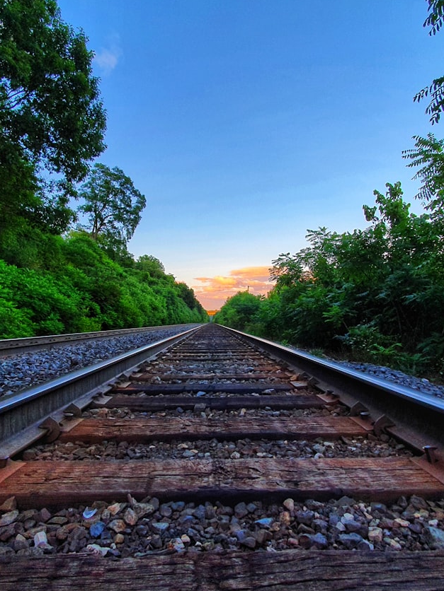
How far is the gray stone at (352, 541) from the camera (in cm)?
97.8
